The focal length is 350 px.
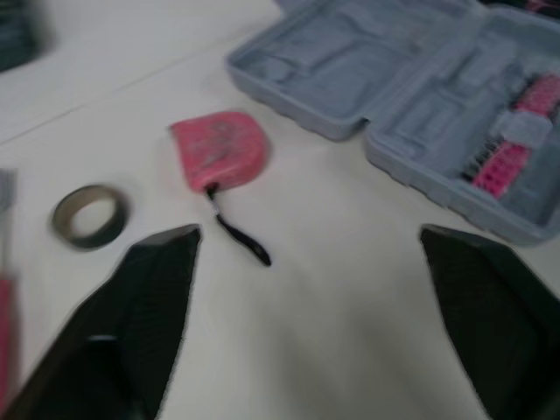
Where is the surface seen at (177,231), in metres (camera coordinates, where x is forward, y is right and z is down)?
(0.093, -0.028, 0.006)

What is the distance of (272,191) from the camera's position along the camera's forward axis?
0.713ft

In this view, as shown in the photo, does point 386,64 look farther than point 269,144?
Yes

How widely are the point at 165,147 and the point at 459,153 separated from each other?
198 mm

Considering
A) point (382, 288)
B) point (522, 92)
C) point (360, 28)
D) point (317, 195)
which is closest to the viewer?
point (382, 288)

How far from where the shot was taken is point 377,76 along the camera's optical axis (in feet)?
0.891

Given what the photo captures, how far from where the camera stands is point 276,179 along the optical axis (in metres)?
0.223

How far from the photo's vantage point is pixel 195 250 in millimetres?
95

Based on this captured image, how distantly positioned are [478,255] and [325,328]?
0.361 ft

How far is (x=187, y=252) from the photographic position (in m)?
0.088

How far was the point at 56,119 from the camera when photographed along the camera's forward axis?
0.269m

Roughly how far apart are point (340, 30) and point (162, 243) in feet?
0.968

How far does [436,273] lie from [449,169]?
0.472ft

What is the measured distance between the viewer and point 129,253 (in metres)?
0.073

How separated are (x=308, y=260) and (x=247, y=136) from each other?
0.092 meters

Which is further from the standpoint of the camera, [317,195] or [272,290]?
[317,195]

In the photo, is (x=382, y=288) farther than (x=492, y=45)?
No

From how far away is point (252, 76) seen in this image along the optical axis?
0.851 feet

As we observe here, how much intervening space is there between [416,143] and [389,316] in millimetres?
116

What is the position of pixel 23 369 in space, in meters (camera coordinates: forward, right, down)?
(0.165, -0.125, 0.079)

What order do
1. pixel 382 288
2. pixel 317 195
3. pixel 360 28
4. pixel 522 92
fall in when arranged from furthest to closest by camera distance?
pixel 360 28, pixel 522 92, pixel 317 195, pixel 382 288

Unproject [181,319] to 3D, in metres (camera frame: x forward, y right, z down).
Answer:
(0.080, -0.023, 0.026)

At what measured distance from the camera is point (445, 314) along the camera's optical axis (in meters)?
0.086
